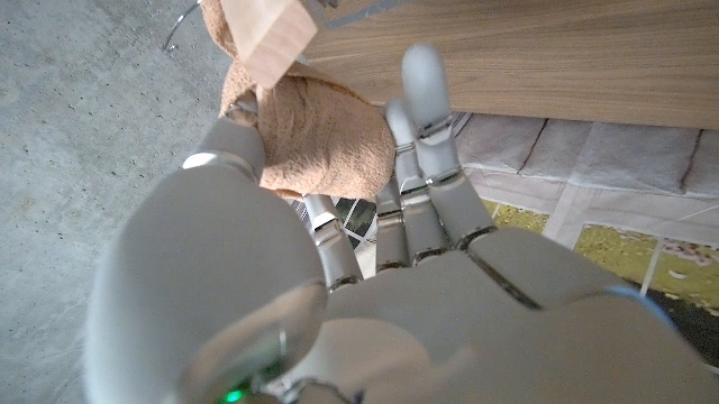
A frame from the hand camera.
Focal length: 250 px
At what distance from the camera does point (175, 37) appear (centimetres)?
Around 65.6 centimetres.

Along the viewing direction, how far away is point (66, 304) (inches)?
Around 26.9 inches.

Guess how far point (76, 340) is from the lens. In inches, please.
Around 28.3 inches.

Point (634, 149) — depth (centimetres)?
Around 37.7 centimetres.

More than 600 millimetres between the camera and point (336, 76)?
Yes.

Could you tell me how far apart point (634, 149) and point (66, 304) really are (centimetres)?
Around 128.6 centimetres.

